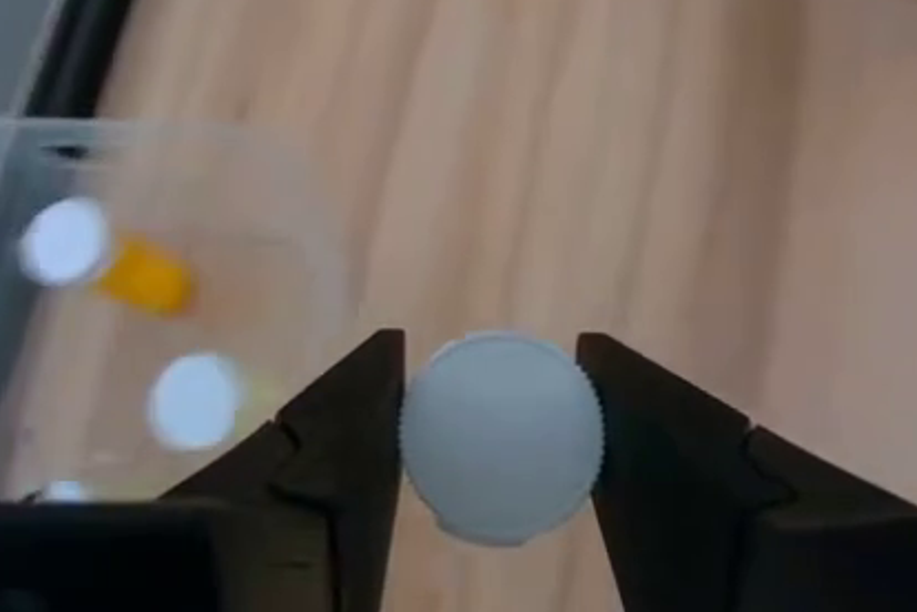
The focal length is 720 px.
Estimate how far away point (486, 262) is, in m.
0.254
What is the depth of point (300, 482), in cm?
6.3
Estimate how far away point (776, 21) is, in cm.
25.9
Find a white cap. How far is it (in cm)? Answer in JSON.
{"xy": [501, 411], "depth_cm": 8.8}
